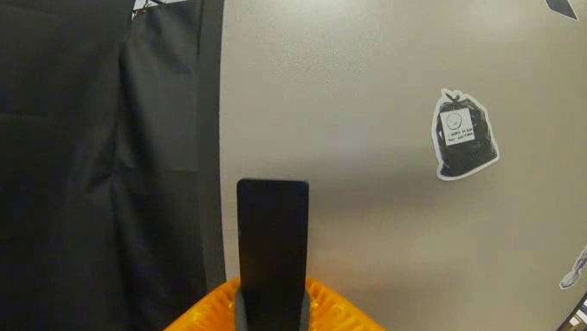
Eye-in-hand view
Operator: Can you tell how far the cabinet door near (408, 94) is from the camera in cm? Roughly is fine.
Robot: 14 cm.
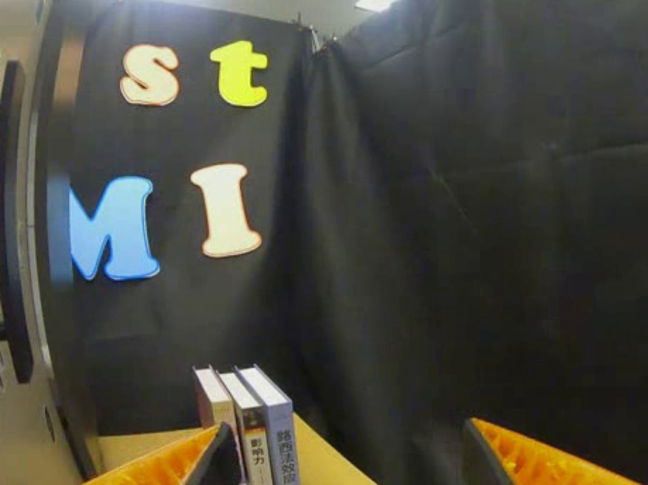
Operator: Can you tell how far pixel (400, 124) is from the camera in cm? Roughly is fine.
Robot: 108 cm.
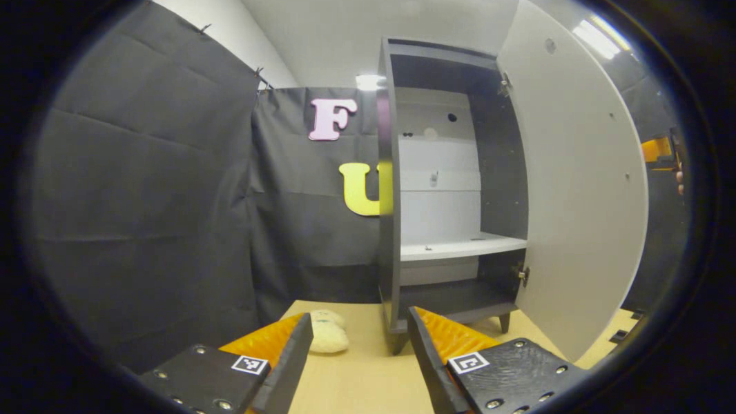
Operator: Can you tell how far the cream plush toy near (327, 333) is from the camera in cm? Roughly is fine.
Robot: 54 cm.
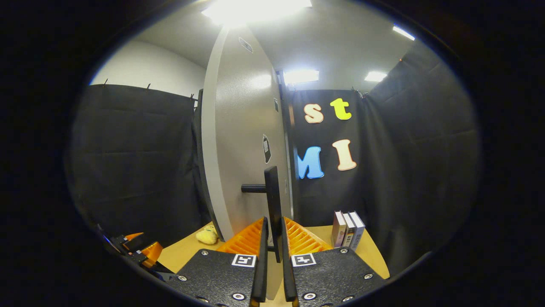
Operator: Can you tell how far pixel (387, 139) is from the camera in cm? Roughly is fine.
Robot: 76 cm.
